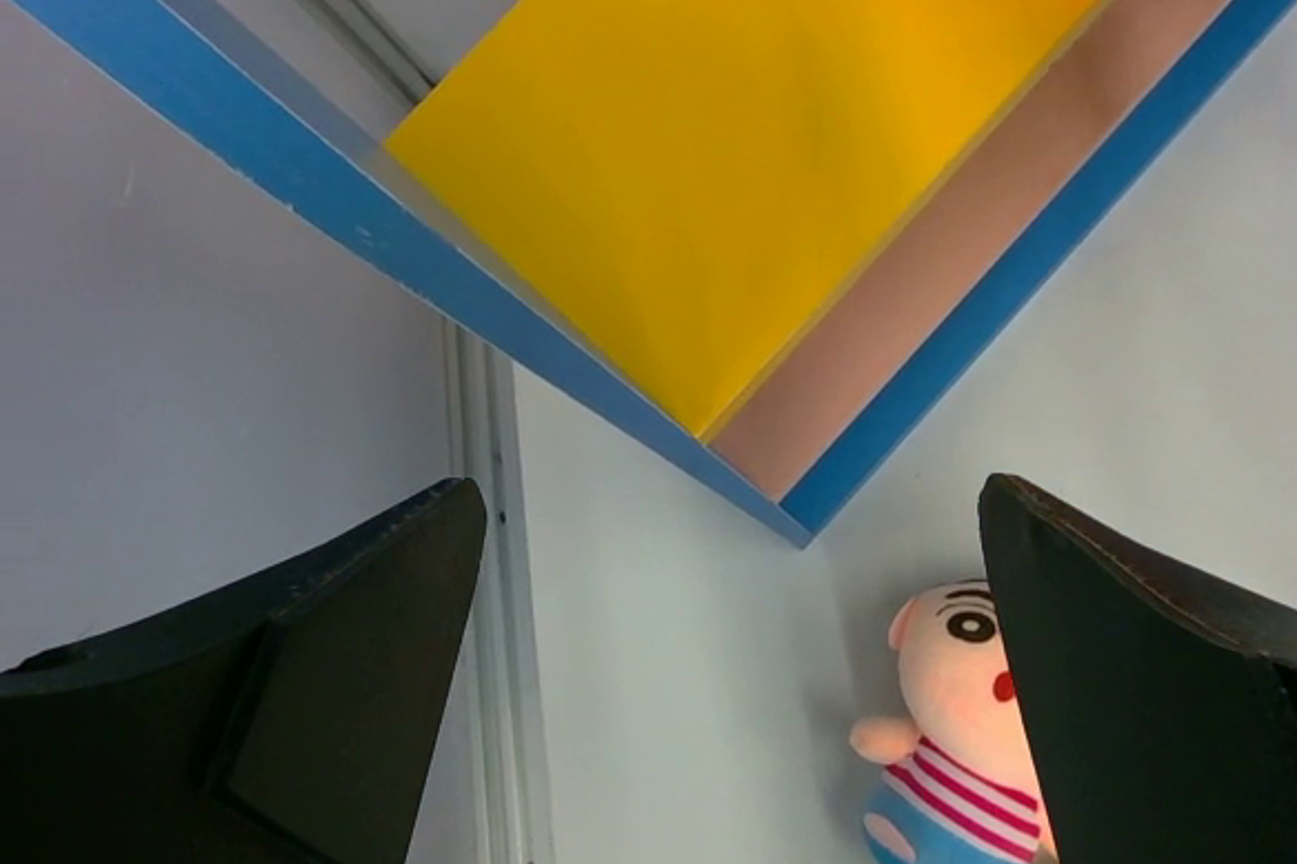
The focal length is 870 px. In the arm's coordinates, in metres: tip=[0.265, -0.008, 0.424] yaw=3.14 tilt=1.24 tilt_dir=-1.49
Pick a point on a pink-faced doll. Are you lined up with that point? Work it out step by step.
Pink-faced doll: at (956, 820)
Going straight down, the gripper lands at: (895, 642)
Gap right in the image ≈ 0.024 m
Gap up in the image ≈ -0.085 m
Image right, in the arm's axes = (cos(yaw), sin(yaw)) = (cos(3.14), sin(3.14)) = (-1.000, 0.002)
Image up, in the arm's axes = (-sin(yaw), cos(yaw)) = (-0.002, -1.000)
Move = gap right × image right + gap up × image up = 0.024 × (-1.000, 0.002) + (-0.085) × (-0.002, -1.000) = (-0.024, 0.085) m
New position = tip + move = (0.265, -0.008) + (-0.024, 0.085) = (0.241, 0.077) m
Distance to move = √((-0.024)² + 0.085²) = 0.088 m
Lined up (within 0.02 m)? 0.088 ≥ 0.02, so no
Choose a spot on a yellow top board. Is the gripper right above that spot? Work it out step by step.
Yellow top board: at (727, 96)
Going straight down, the gripper lands at: (895, 642)
Gap right in the image ≈ -0.033 m
Gap up in the image ≈ 0.190 m
Image right, in the arm's axes = (cos(yaw), sin(yaw)) = (cos(3.14), sin(3.14)) = (-1.000, 0.002)
Image up, in the arm's axes = (-sin(yaw), cos(yaw)) = (-0.002, -1.000)
Move = gap right × image right + gap up × image up = -0.033 × (-1.000, 0.002) + 0.190 × (-0.002, -1.000) = (0.033, -0.190) m
New position = tip + move = (0.265, -0.008) + (0.033, -0.190) = (0.298, -0.198) m
Distance to move = √(0.033² + (-0.190)²) = 0.193 m
Lined up (within 0.02 m)? 0.193 ≥ 0.02, so no
